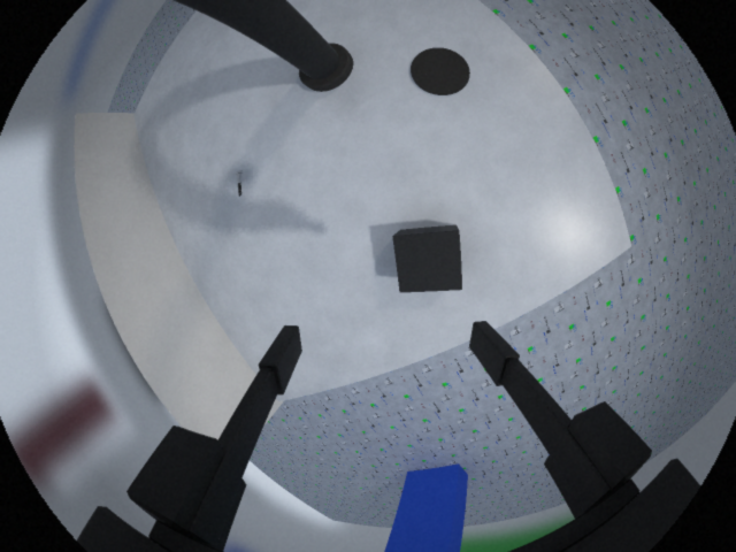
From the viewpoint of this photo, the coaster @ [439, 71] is 10.0 in away.
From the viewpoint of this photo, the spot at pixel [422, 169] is 12.4 in away.
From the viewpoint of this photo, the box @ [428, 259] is 11.6 in away.
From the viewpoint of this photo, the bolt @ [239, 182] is 15.7 in away.
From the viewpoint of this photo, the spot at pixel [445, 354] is 51.3 in away.
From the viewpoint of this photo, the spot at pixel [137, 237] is 16.9 in away.
